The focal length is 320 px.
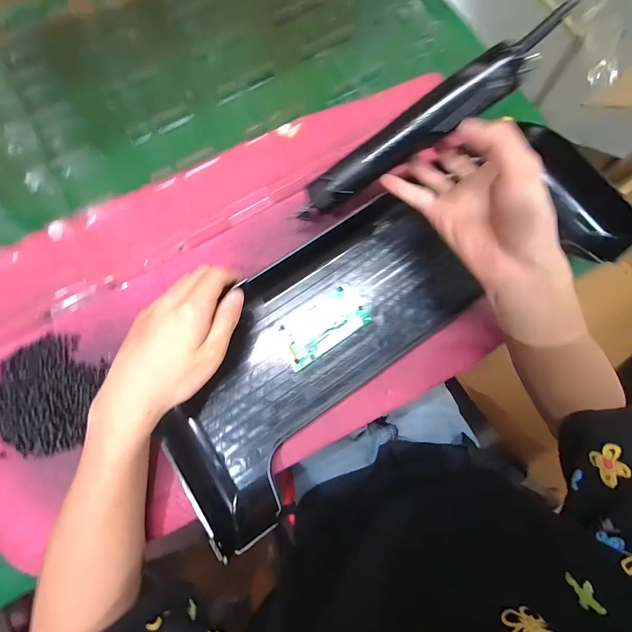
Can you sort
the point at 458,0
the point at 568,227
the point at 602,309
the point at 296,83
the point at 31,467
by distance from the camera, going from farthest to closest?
the point at 458,0 > the point at 602,309 > the point at 296,83 > the point at 568,227 > the point at 31,467

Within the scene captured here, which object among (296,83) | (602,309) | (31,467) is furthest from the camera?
(602,309)

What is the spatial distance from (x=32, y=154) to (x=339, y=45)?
0.392m

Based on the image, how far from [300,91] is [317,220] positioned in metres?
0.175

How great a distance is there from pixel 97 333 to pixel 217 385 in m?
0.135

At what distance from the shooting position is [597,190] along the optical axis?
31.7 cm

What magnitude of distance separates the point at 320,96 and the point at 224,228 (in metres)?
0.209

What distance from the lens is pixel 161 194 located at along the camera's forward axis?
0.355 meters

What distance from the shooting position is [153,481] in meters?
0.299

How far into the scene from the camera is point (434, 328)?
12.63 inches

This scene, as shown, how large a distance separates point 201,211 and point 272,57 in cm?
22.8

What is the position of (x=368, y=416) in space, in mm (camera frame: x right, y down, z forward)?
(52, 98, 318)

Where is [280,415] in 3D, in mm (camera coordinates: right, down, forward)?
(-33, 93, 307)

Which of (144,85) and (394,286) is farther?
(144,85)

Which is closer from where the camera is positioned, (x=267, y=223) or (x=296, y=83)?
(x=267, y=223)

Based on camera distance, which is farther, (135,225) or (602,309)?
(602,309)

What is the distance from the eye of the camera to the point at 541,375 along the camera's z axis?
28.2 centimetres

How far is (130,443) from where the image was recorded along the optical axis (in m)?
0.238

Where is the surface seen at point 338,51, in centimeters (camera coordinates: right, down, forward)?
(2.9, -34.2, 39.8)

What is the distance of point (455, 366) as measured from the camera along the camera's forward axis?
1.053 ft

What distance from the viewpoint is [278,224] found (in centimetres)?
34.7

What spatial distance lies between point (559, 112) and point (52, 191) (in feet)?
5.641

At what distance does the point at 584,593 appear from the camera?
20.9cm
